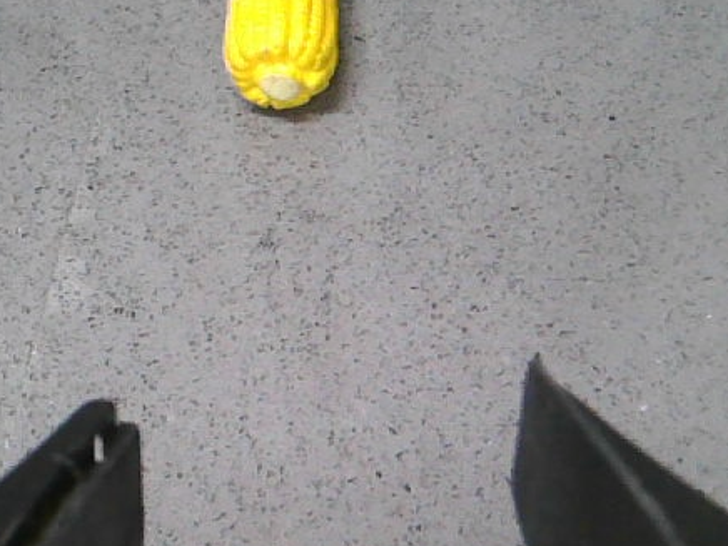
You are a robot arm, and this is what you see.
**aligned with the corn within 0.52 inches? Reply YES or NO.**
NO.

